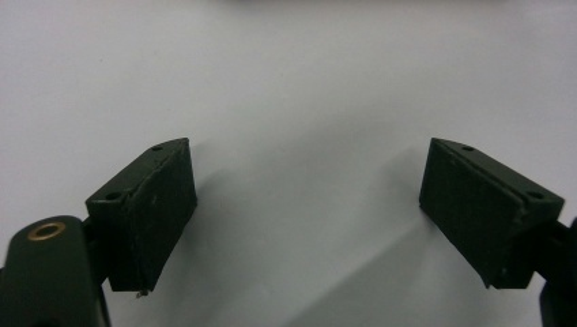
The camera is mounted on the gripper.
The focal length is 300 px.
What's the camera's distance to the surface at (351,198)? The estimated depth of the surface at (351,198) from the camera is 10.5 centimeters.
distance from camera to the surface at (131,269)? The camera sees the surface at (131,269) at a depth of 6.8 centimeters.
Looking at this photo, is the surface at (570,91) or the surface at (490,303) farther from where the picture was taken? From the camera's viewpoint, the farther of the surface at (570,91) and the surface at (490,303) is the surface at (570,91).
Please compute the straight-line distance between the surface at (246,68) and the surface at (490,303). The surface at (246,68) and the surface at (490,303) are 12.4 centimeters apart.
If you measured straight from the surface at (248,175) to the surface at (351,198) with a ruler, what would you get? The surface at (248,175) and the surface at (351,198) sit about 3.8 centimeters from each other.
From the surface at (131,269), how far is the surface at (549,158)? From the surface at (131,269) to the surface at (549,158) it is 14.8 centimeters.
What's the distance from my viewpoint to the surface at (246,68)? The estimated depth of the surface at (246,68) from the camera is 13.1 centimeters.
